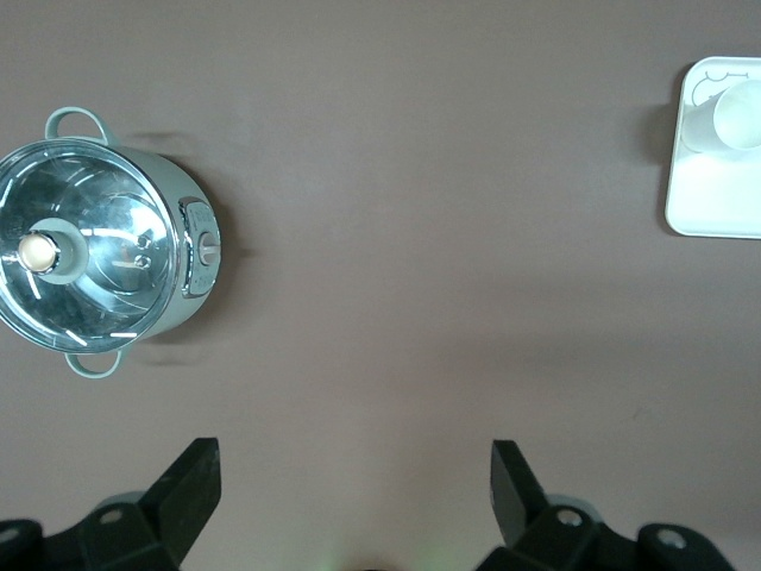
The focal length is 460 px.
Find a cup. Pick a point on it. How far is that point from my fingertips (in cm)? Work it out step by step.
Where the fingertips would meet: pixel (355, 465), depth ≈ 16.4 cm
Cup: pixel (740, 114), depth ≈ 57.8 cm
Ahead = object depth - fingertip depth = 57.8 - 16.4 = 41.4 cm
Right of the fingertips ≈ 46.0 cm
Down from the fingertips ≈ -28.4 cm
Straight-line distance = √(ahead² + right² + down²) = √(41.4² + 46.0² + (-28.4)²) = 68.1 cm
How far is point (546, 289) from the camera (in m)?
0.630
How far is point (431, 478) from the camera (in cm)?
67.7
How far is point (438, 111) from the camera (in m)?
0.601
